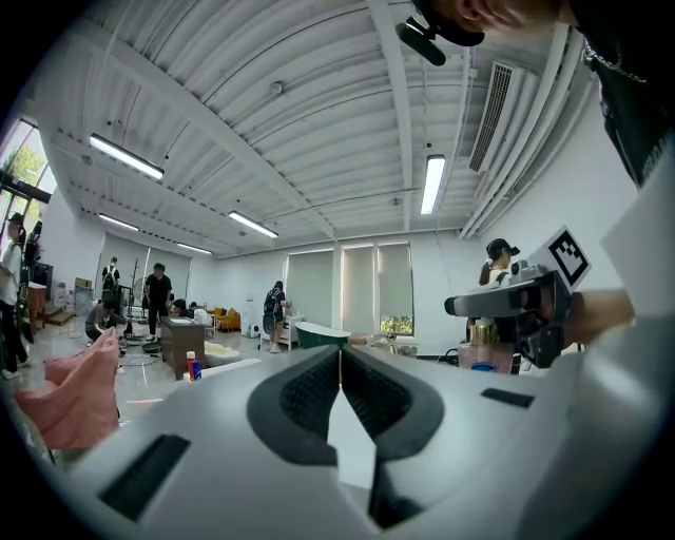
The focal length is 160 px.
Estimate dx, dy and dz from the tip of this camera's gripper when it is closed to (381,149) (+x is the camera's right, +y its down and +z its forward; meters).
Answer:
(0.494, -1.466, 1.464)

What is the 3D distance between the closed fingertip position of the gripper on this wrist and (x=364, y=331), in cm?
372.7

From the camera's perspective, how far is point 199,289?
4474 millimetres

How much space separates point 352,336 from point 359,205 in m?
2.414

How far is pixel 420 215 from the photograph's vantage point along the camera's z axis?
294.4 centimetres

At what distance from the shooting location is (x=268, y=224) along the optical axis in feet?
11.390

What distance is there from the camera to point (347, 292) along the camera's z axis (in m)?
3.838

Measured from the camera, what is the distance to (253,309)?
4416 mm

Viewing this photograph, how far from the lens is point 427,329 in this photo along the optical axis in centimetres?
298.8

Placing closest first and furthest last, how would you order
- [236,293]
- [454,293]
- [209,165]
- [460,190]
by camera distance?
[209,165] < [460,190] < [454,293] < [236,293]

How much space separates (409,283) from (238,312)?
516.5 centimetres

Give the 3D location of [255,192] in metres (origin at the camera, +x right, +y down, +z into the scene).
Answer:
(-1.380, -1.294, 2.343)

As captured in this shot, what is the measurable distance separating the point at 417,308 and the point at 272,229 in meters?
3.854

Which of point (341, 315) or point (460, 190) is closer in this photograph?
point (460, 190)

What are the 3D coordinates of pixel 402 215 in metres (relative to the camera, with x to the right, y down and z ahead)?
(1.296, -1.096, 3.014)

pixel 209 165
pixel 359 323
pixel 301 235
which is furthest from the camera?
pixel 301 235

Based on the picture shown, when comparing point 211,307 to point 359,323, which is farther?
point 211,307

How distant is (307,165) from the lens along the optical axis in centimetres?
185.6

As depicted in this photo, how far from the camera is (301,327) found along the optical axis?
10.505 ft

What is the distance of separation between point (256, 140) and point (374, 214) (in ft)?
7.807

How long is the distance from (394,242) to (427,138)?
8.033 ft

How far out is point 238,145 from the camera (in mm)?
1319

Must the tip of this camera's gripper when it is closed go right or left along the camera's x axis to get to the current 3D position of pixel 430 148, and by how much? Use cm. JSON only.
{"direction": "right", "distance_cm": 105.5}

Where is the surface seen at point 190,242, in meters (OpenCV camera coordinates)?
(-4.452, -0.833, 3.748)

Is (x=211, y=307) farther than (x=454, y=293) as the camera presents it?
Yes

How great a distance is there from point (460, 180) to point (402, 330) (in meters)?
3.056

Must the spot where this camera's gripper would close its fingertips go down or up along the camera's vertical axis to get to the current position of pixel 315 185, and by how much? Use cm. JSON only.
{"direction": "up", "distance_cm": 135.0}
